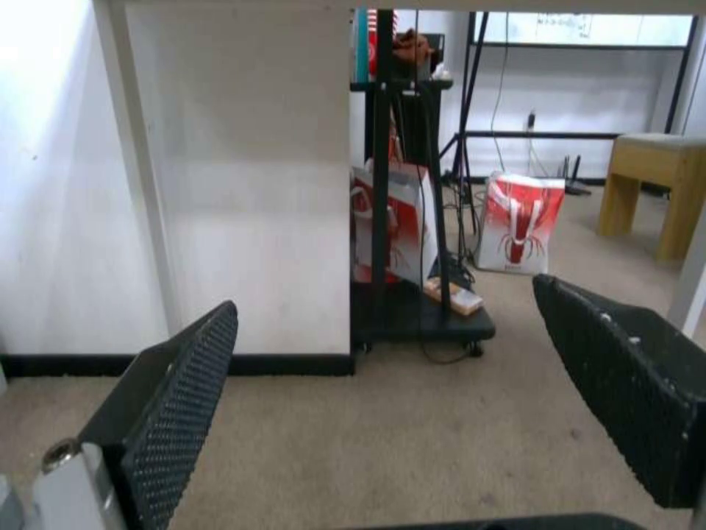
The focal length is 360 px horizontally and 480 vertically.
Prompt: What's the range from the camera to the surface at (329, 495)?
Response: 0.666 metres

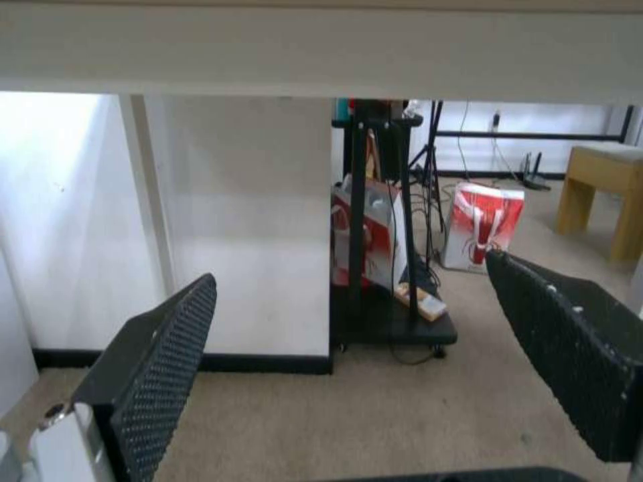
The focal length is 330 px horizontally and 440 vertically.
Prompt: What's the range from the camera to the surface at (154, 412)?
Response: 0.081 metres

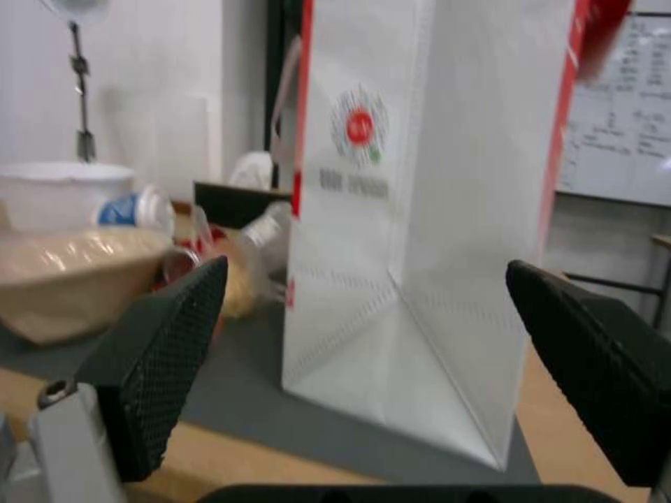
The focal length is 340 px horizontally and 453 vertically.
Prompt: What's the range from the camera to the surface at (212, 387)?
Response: 0.303 metres

